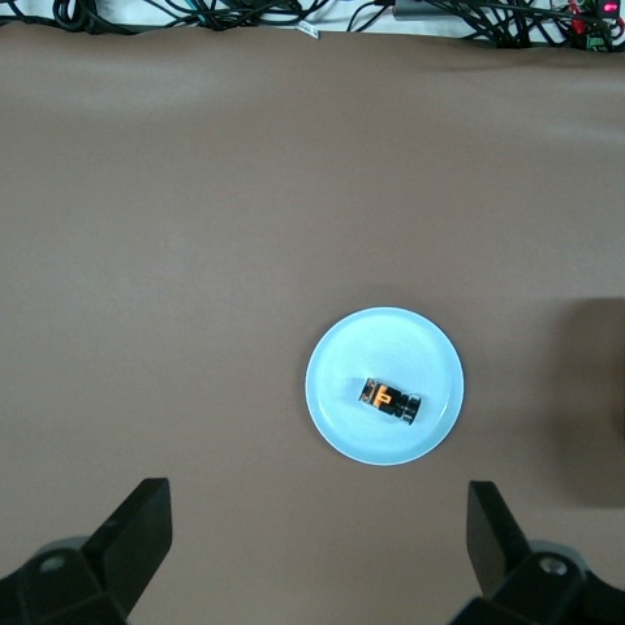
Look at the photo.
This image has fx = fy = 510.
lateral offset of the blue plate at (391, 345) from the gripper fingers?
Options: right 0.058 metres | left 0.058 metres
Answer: right 0.058 metres
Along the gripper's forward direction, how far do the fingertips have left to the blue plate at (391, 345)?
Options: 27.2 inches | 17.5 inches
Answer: 17.5 inches
